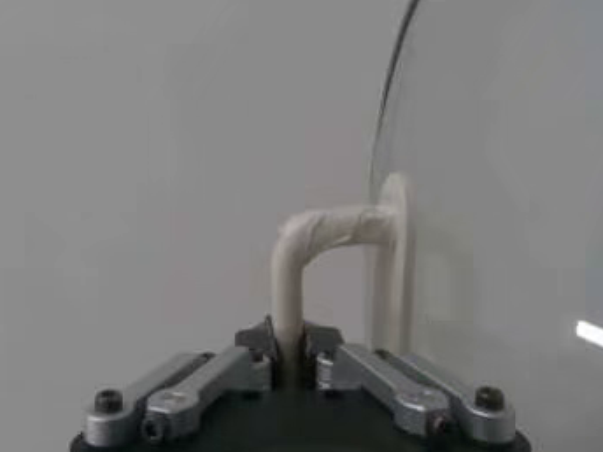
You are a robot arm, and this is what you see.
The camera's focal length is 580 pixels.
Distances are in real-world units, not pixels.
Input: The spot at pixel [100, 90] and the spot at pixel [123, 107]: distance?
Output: 0.028 m.
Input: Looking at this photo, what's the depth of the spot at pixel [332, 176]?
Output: 0.534 m.
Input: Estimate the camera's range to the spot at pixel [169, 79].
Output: 0.530 m.
